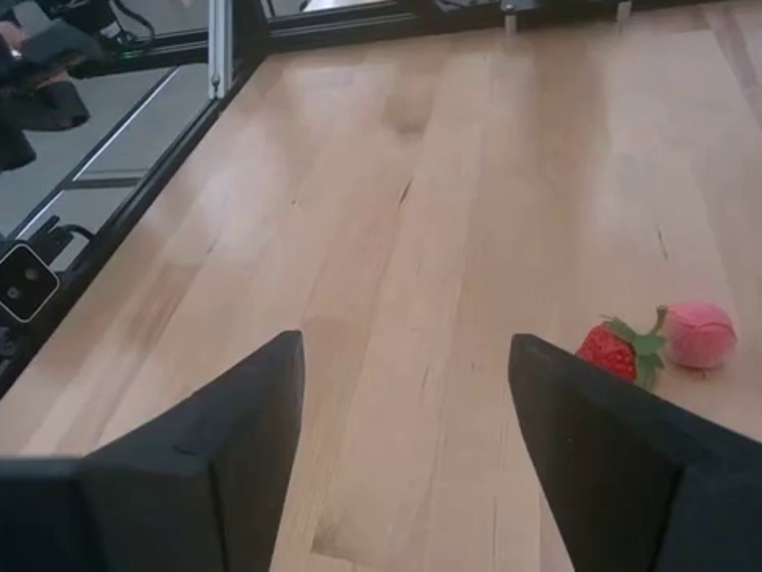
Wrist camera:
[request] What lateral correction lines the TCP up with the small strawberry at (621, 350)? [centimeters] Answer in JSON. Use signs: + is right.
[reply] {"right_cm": 11.0}
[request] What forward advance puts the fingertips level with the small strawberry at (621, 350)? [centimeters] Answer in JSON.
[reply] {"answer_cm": 11.3}
